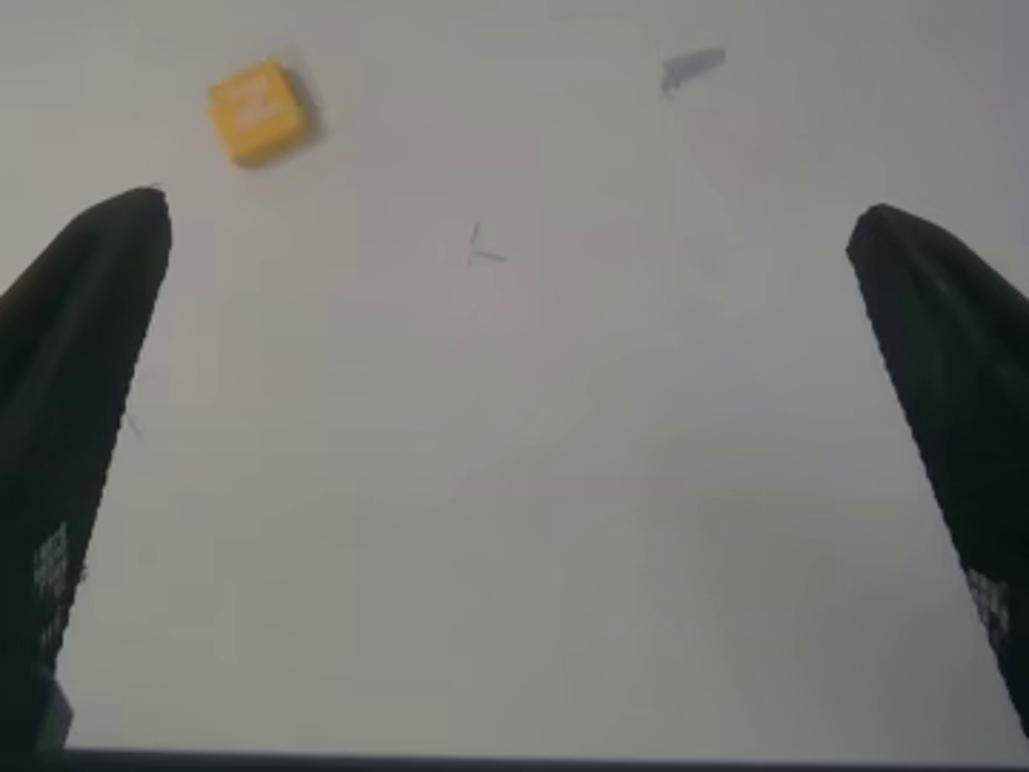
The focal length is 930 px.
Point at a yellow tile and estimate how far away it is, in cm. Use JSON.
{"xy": [255, 110], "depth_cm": 34.8}
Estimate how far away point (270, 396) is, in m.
0.351
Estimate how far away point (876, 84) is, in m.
0.354
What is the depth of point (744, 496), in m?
0.338
